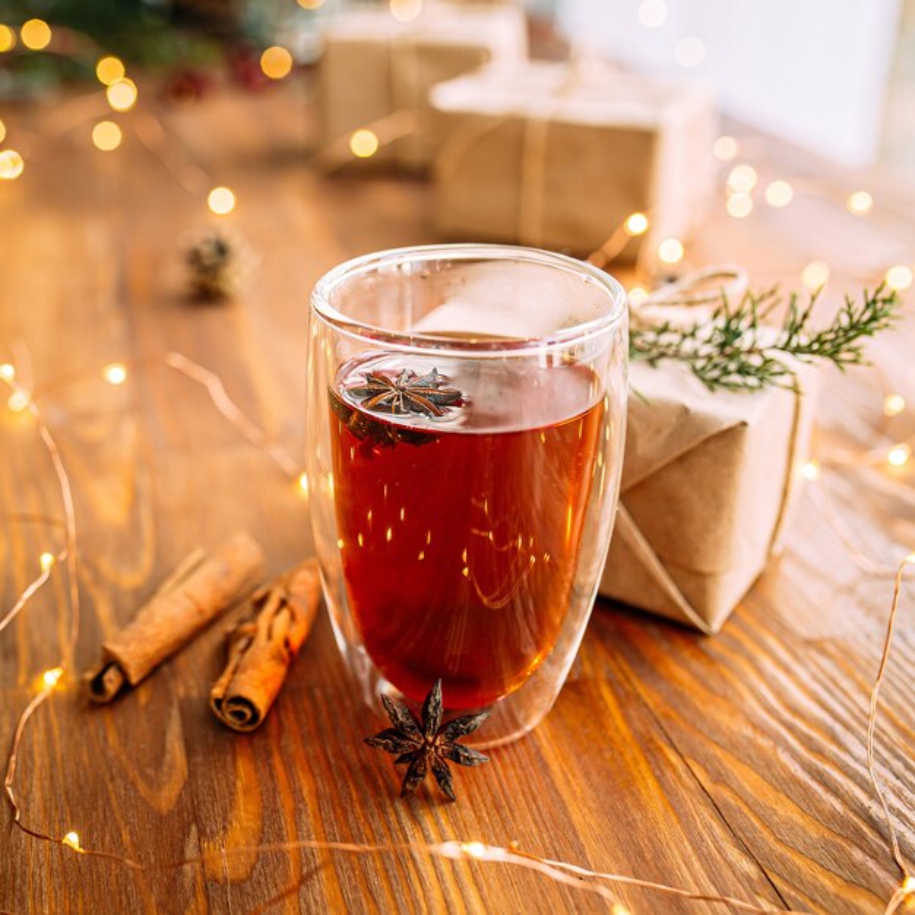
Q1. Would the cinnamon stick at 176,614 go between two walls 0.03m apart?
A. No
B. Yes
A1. B. Yes

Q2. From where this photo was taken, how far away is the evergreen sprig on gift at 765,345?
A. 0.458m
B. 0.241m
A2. A. 0.458m

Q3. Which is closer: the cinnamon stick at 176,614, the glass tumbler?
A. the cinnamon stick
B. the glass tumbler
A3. B. the glass tumbler

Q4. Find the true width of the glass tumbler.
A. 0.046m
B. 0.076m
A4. B. 0.076m

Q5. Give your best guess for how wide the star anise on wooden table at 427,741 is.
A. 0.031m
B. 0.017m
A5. A. 0.031m

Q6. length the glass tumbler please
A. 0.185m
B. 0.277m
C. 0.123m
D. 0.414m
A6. C. 0.123m

